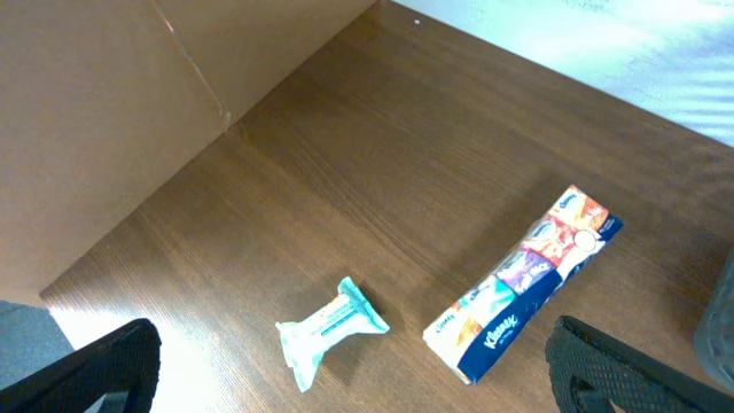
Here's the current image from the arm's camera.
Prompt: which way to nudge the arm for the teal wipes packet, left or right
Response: Left

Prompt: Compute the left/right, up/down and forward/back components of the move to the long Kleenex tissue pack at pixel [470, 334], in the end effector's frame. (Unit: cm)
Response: Right 11.2cm, down 22.8cm, forward 23.0cm

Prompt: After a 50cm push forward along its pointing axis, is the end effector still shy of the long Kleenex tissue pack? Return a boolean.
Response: False

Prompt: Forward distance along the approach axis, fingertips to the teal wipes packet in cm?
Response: About 26.5cm

